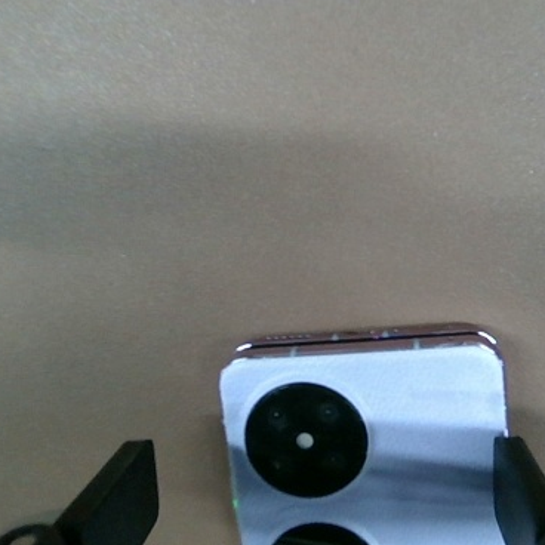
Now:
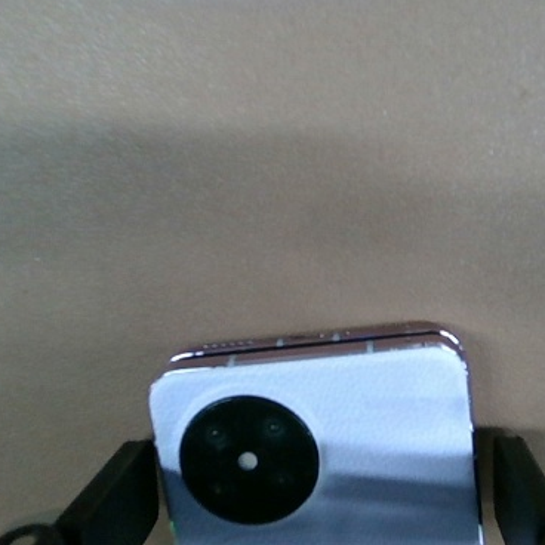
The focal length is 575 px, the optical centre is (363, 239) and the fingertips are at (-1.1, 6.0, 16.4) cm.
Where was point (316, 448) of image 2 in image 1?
[366, 432]
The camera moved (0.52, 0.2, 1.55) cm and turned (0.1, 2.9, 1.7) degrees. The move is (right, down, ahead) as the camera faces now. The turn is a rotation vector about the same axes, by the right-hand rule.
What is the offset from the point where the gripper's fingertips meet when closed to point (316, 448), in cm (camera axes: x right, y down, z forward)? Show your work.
Same point in image 1: (366, 432)
Lens distortion: small
With the camera's turn undone = (366, 432) rotated by (-0.1, -2.9, -1.7) degrees = (343, 434)
Disparity in x = 343 - 316 = 27 px
Pixels from centre = 343 - 363 = -20 px
Depth = (focal length * move right - pixels from centre * move ahead) / disparity = (575 * 0.52 - (-20) * 1.55) / 27 = (299 - (-31)) / 27 = 330 / 27 = 12.2 cm
Right of the camera = (x - centre x) * depth / focal length = (316 - 363) * 12.2 / 575 = -1.0 cm
Down from the camera = (y - centre y) * depth / focal length = (448 - 239) * 12.2 / 575 = 4.4 cm
From the fingertips = (right, down, depth) - fingertips = (-1.0, 4.4, 12.2) - (-1.1, 6.0, 16.4) = (0.1, -1.6, -4.2) cm
Between the fingers? no
